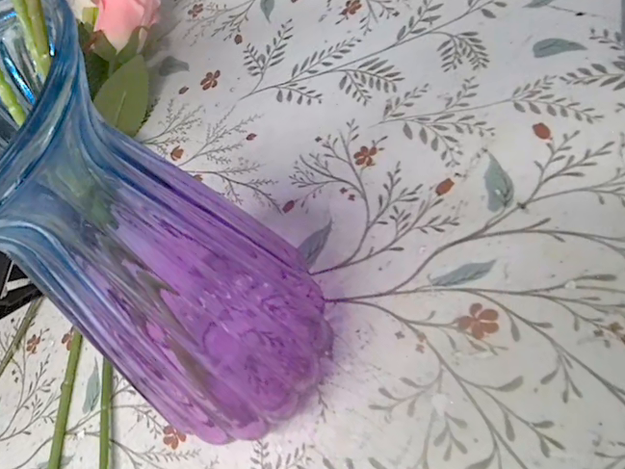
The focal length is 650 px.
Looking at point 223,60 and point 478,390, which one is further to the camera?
point 223,60

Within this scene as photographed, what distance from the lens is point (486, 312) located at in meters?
0.339

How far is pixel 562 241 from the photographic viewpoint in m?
0.341

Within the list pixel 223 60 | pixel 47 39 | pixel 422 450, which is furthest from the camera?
pixel 223 60

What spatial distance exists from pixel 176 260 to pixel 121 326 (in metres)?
0.034

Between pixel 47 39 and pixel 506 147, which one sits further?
pixel 506 147

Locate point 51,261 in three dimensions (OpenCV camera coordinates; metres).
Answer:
(-0.094, 0.010, 0.224)

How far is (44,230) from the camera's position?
20.5 cm

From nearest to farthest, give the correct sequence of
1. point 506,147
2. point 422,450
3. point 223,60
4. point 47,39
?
point 47,39 < point 422,450 < point 506,147 < point 223,60

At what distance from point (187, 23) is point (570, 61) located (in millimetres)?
276

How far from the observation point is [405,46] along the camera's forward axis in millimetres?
420

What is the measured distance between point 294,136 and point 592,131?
0.153 metres

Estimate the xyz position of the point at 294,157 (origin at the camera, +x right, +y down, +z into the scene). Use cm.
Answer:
(-1.5, -4.6, 41.6)

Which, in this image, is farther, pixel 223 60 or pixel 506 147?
pixel 223 60

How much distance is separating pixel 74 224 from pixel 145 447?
0.194 metres

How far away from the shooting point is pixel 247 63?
1.539 ft

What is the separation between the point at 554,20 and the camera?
15.38 inches

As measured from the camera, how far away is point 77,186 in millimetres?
204

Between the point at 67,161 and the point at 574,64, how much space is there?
27.8cm

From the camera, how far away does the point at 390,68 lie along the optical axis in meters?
0.419

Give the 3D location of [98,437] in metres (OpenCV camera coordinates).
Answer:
(-0.127, 0.113, 0.381)

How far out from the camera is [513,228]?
350 millimetres

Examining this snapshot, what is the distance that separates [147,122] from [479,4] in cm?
23.3
